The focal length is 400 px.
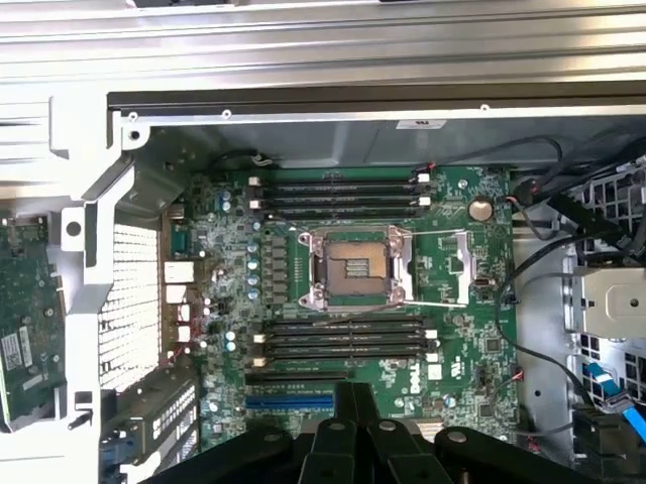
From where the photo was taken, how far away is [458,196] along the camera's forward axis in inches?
14.24

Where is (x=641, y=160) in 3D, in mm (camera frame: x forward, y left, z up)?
(305, -248, 67)

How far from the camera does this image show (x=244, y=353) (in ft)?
1.169

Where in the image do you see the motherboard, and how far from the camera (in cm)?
(454,333), 35.7 cm

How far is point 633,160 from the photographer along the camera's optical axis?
311mm

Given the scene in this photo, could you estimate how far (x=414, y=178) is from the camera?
13.94 inches

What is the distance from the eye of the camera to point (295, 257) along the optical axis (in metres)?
0.360

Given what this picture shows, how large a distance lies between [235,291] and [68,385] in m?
0.166

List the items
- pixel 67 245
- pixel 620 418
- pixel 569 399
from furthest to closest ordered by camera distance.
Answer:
pixel 569 399 → pixel 620 418 → pixel 67 245

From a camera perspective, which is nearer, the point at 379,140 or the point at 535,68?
the point at 379,140

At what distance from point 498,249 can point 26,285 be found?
39.9 cm

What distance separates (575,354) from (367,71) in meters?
0.332

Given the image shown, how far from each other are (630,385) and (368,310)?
0.210 meters

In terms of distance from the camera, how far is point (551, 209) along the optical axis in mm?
371

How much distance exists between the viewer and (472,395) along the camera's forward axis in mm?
355

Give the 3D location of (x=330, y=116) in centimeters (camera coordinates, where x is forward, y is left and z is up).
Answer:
(21.2, -0.4, 7.0)

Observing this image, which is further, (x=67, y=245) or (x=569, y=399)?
(x=569, y=399)

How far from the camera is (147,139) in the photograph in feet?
0.699
